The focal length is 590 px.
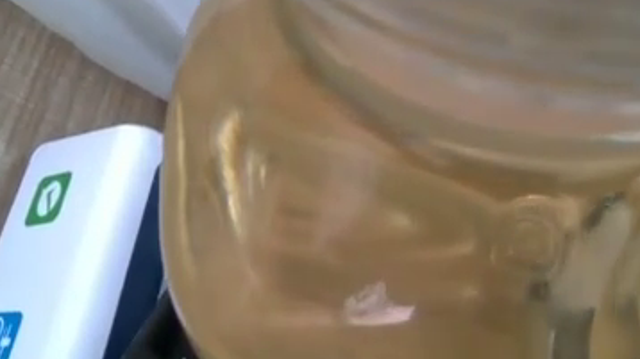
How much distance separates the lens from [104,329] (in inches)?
6.42

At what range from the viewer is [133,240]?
0.18 metres

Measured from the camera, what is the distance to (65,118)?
221 millimetres

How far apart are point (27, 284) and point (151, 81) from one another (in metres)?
0.10

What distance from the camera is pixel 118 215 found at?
17.4cm

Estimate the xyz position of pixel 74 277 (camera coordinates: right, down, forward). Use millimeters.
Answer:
(-68, 27, 166)

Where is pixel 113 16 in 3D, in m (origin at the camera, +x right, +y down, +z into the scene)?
(-0.071, -0.056, 0.211)

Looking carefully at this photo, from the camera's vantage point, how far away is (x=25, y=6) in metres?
0.21

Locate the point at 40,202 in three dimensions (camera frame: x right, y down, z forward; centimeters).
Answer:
(-8.6, 0.7, 18.7)

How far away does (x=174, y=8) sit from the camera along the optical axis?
0.20 metres

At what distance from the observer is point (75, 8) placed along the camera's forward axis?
0.21 metres

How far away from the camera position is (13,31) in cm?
21.3

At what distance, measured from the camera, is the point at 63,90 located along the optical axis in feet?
0.73
